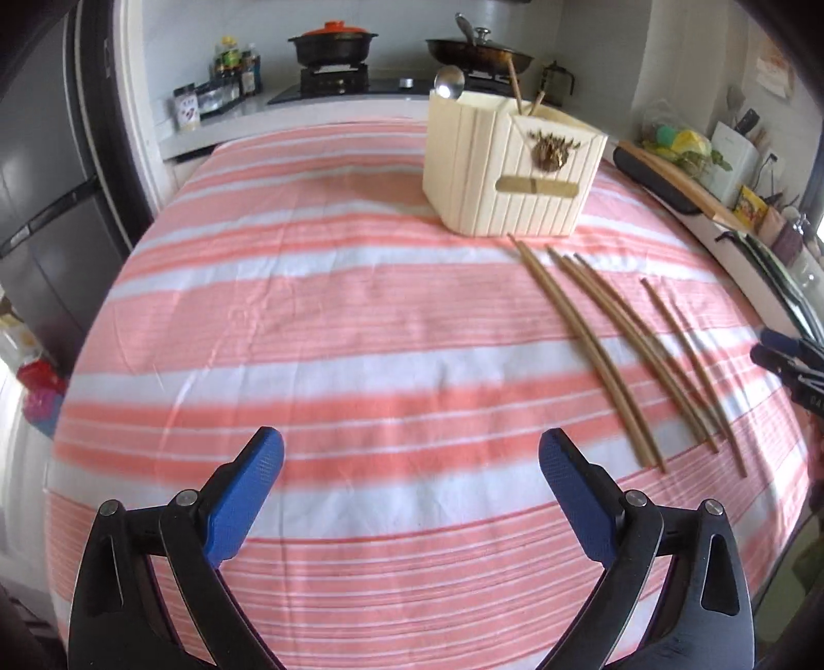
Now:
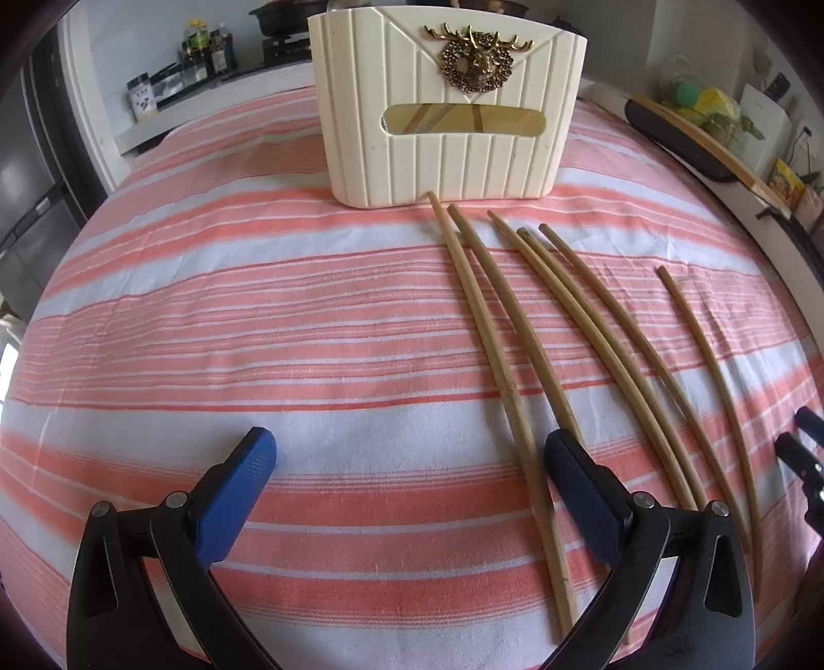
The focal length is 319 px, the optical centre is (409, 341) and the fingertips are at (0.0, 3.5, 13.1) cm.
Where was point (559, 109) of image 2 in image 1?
[587, 181]
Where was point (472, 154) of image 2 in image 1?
[537, 208]
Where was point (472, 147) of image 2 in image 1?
[538, 204]
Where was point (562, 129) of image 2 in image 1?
[586, 194]
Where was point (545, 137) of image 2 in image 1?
[577, 199]
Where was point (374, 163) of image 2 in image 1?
[484, 209]
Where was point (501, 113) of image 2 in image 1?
[555, 184]
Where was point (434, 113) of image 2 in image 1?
[522, 182]
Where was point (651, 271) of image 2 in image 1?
[638, 281]
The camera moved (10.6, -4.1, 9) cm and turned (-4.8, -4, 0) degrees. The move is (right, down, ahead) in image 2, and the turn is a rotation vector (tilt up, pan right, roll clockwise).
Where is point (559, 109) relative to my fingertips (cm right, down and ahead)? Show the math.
In image 1: (587, 181)
Lens distortion: too large to triangulate
Depth by eye ≈ 13.8 cm
Right of the camera ≈ 9.0 cm
Down from the camera ≈ -14.0 cm
From the fingertips = (right, down, depth) − fingertips = (9.0, -14.0, 13.8) − (0.0, 3.5, 13.1) = (9.0, -17.5, 0.7) cm
Would closing now pinch that exact spot? no
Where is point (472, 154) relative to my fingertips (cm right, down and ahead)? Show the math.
In image 1: (537, 208)
Lens distortion: too large to triangulate
Depth by eye ≈ 16.3 cm
Right of the camera ≈ 3.7 cm
Down from the camera ≈ -11.0 cm
From the fingertips = (right, down, depth) − fingertips = (3.7, -11.0, 16.3) − (0.0, 3.5, 13.1) = (3.7, -14.5, 3.2) cm
Would closing now pinch that exact spot? no
